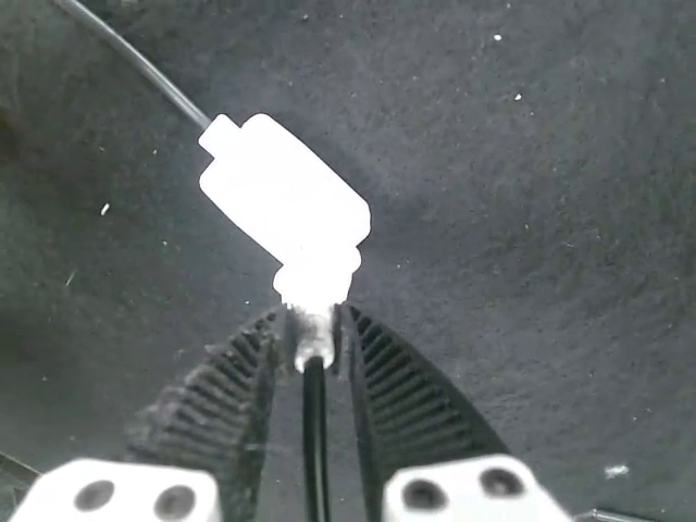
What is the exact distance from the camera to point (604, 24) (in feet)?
0.448

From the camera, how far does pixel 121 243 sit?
0.590 ft

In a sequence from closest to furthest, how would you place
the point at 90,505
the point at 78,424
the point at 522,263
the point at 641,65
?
the point at 90,505 → the point at 641,65 → the point at 522,263 → the point at 78,424

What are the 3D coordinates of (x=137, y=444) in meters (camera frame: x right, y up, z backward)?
(-0.035, -0.032, -0.084)

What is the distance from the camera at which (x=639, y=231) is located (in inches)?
6.55

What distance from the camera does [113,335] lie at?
0.660 ft

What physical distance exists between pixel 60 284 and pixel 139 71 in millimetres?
91

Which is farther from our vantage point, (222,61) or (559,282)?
(559,282)

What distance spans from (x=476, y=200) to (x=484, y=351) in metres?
0.065

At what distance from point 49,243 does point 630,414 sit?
24.0 cm

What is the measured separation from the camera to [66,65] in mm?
150

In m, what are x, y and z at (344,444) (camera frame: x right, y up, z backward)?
(0.001, -0.086, -0.224)

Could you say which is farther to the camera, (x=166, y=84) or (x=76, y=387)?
(x=76, y=387)

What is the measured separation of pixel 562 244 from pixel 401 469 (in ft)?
0.384

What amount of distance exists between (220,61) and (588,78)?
0.354 feet

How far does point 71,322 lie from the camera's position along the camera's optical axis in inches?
7.85

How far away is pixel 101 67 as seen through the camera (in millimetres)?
150

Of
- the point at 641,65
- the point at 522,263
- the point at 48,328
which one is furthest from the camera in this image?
the point at 48,328

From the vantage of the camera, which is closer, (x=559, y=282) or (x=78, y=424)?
(x=559, y=282)

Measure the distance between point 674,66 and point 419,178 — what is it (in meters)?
0.078

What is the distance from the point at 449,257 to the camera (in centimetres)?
17.5

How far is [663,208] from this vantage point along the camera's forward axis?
16.2 centimetres

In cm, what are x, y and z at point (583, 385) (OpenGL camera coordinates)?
(9.8, -5.3, -20.1)
